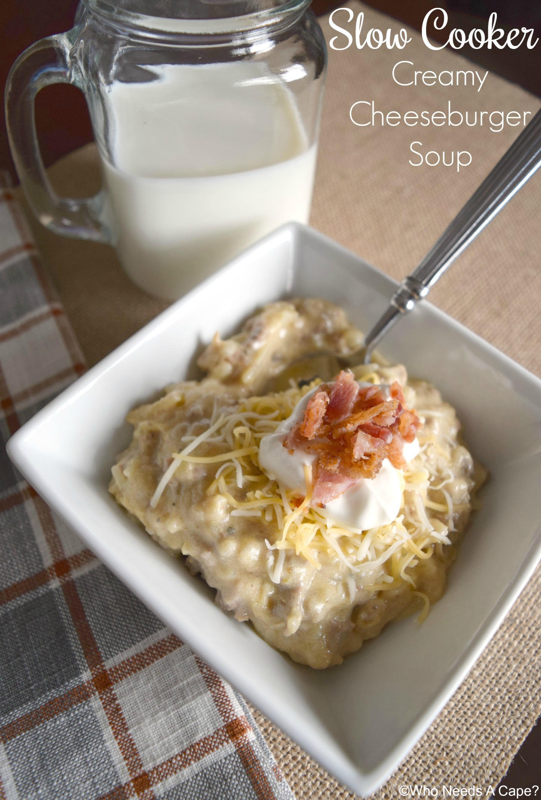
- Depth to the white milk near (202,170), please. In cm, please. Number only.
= 32.8
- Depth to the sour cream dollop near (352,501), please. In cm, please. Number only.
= 26.4
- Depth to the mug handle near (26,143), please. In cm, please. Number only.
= 34.0
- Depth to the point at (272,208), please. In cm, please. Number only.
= 35.2
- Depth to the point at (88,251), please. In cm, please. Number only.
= 41.0
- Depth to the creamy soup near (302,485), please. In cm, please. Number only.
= 26.5
